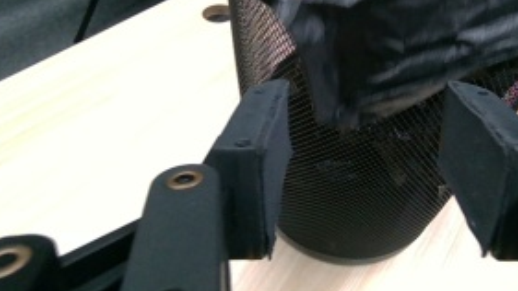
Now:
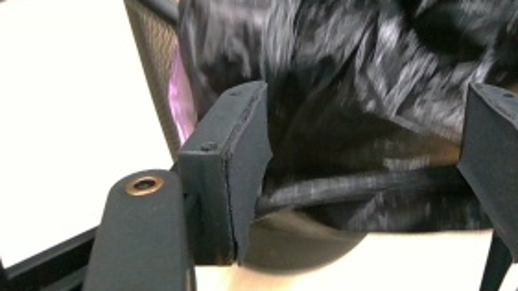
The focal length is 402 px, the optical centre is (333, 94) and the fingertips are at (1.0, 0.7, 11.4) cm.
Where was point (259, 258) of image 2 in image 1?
[318, 244]
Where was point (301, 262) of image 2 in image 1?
[359, 251]
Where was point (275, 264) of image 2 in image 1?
[334, 251]
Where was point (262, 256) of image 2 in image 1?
[321, 242]
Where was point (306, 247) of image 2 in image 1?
[364, 240]
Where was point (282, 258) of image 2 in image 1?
[341, 245]
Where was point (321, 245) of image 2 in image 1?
[379, 236]
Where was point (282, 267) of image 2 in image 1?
[342, 256]
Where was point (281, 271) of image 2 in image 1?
[340, 260]
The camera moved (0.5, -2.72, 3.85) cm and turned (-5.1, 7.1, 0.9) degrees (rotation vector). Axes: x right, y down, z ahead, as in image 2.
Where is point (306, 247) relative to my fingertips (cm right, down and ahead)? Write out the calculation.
In image 1: (364, 240)
Lens distortion: small
Corrected for the turn = (364, 240) rotated by (5.1, -7.1, -0.9) degrees = (316, 200)
Disparity in y = 200 - 247 = -47 px
Pixels from centre = 200 - 94 = 106 px
Depth = (focal length * move down - pixels from centre * move ahead) / disparity = (402 * (-2.72) - 106 * 3.85) / (-47) = (-1093.44 - 408.1) / (-47) = -1501.54 / (-47) = 31.9 cm
Right of the camera: about -2.1 cm
Down from the camera: about 12.3 cm
From the fingertips = (right, down, depth) - fingertips = (-2.1, 12.3, 31.9) - (1.0, 0.7, 11.4) = (-3.1, 11.6, 20.5) cm
Would closing now pinch that exact spot? no
